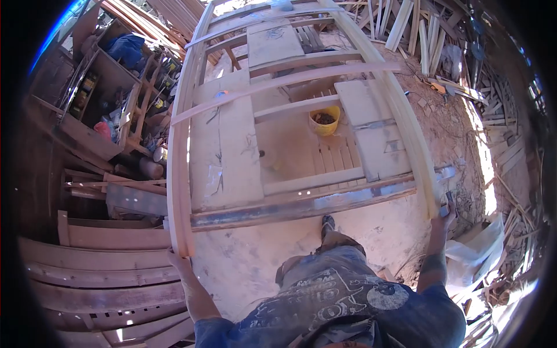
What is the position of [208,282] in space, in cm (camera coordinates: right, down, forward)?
(-74.7, 102.6, 144.7)

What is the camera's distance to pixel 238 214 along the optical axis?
0.621m

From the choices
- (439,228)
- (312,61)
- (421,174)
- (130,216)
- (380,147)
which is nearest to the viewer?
(439,228)

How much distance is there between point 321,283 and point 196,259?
5.356ft

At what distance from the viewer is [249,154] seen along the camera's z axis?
0.707 m

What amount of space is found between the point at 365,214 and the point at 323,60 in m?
1.144

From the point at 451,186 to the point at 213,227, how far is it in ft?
6.736

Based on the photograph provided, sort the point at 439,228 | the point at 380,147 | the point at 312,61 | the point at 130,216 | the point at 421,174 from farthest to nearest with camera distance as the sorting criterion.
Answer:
the point at 130,216
the point at 312,61
the point at 380,147
the point at 421,174
the point at 439,228

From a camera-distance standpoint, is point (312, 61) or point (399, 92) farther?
point (312, 61)

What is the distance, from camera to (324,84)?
0.989 metres

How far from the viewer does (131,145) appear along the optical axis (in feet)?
4.190

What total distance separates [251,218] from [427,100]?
2.100 m

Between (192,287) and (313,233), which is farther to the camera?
(313,233)

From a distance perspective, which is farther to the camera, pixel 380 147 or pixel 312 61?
pixel 312 61

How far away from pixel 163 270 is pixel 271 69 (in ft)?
6.192

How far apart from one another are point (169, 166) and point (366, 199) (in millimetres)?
745

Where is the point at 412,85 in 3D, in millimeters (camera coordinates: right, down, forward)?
(1436, -1045, 1395)

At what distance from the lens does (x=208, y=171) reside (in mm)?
721

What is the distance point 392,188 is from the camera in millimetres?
551

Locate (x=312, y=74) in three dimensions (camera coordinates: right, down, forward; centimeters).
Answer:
(11.1, -40.6, 59.8)

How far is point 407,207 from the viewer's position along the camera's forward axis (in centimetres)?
124.6

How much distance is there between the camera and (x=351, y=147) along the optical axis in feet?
3.272

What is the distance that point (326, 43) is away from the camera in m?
1.751
